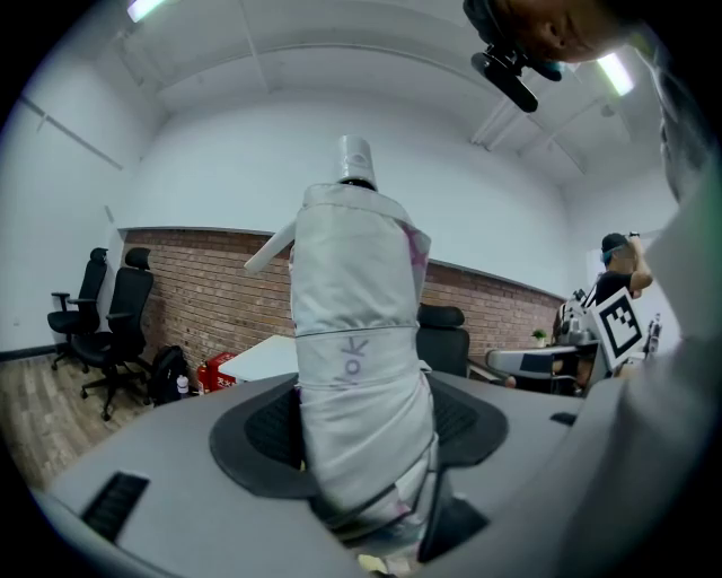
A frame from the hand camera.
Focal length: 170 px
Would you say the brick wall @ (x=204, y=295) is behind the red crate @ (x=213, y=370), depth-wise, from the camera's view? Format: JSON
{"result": true}
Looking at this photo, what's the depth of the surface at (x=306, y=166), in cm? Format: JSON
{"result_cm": 105.0}
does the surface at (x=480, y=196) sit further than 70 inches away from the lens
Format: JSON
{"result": false}
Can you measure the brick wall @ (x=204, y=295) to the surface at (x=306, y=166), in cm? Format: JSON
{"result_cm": 125.5}
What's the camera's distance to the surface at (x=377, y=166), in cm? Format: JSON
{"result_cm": 110.2}
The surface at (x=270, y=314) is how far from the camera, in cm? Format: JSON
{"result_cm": 112.1}
